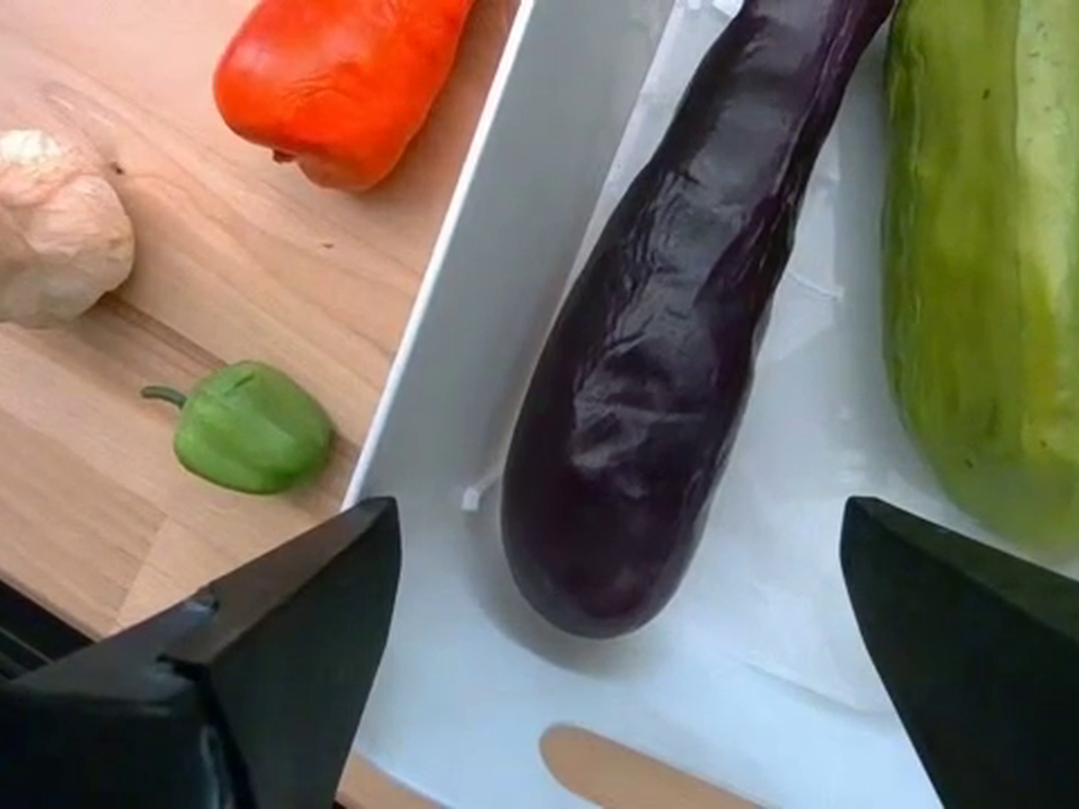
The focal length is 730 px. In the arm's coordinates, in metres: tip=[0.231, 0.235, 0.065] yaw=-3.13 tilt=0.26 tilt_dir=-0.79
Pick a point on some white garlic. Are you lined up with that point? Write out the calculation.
White garlic: pixel (3, 214)
Where the gripper would land: (651, 481)
Error right in the picture ≈ -0.135 m
Error up in the picture ≈ 0.050 m
Picture right, in the arm's axes = (cos(yaw), sin(yaw)) = (cos(-3.13), sin(-3.13)) = (-1.000, -0.012)
Picture up, in the arm's axes = (-sin(yaw), cos(yaw)) = (0.012, -1.000)
Move = error right × picture right + error up × picture up = -0.135 × (-1.000, -0.012) + 0.050 × (0.012, -1.000) = (0.136, -0.048) m
New position = tip + move = (0.231, 0.235) + (0.136, -0.048) = (0.367, 0.187) m
Distance to move = √(0.136² + (-0.048)²) = 0.144 m
Lined up (within 0.02 m)? 0.144 ≥ 0.02, so no
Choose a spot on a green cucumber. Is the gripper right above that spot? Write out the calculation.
Green cucumber: pixel (1053, 248)
Where the gripper would land: (651, 481)
Error right in the picture ≈ 0.065 m
Error up in the picture ≈ 0.043 m
Picture right, in the arm's axes = (cos(yaw), sin(yaw)) = (cos(-3.13), sin(-3.13)) = (-1.000, -0.012)
Picture up, in the arm's axes = (-sin(yaw), cos(yaw)) = (0.012, -1.000)
Move = error right × picture right + error up × picture up = 0.065 × (-1.000, -0.012) + 0.043 × (0.012, -1.000) = (-0.064, -0.044) m
New position = tip + move = (0.231, 0.235) + (-0.064, -0.044) = (0.167, 0.191) m
Distance to move = √((-0.064)² + (-0.044)²) = 0.078 m
Lined up (within 0.02 m)? 0.078 ≥ 0.02, so no
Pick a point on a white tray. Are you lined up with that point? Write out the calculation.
White tray: pixel (520, 225)
Where the gripper would land: (651, 481)
Error right in the picture ≈ -0.024 m
Error up in the picture ≈ 0.046 m
Picture right, in the arm's axes = (cos(yaw), sin(yaw)) = (cos(-3.13), sin(-3.13)) = (-1.000, -0.012)
Picture up, in the arm's axes = (-sin(yaw), cos(yaw)) = (0.012, -1.000)
Move = error right × picture right + error up × picture up = -0.024 × (-1.000, -0.012) + 0.046 × (0.012, -1.000) = (0.025, -0.046) m
New position = tip + move = (0.231, 0.235) + (0.025, -0.046) = (0.256, 0.189) m
Distance to move = √(0.025² + (-0.046)²) = 0.052 m
Lined up (within 0.02 m)? 0.052 ≥ 0.02, so no
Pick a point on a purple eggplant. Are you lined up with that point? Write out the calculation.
Purple eggplant: pixel (679, 338)
Where the gripper would land: (651, 481)
Error right in the picture ≈ 0.004 m
Error up in the picture ≈ 0.027 m
Picture right, in the arm's axes = (cos(yaw), sin(yaw)) = (cos(-3.13), sin(-3.13)) = (-1.000, -0.012)
Picture up, in the arm's axes = (-sin(yaw), cos(yaw)) = (0.012, -1.000)
Move = error right × picture right + error up × picture up = 0.004 × (-1.000, -0.012) + 0.027 × (0.012, -1.000) = (-0.004, -0.027) m
New position = tip + move = (0.231, 0.235) + (-0.004, -0.027) = (0.227, 0.208) m
Distance to move = √((-0.004)² + (-0.027)²) = 0.027 m
Lined up (within 0.02 m)? 0.027 ≥ 0.02, so no
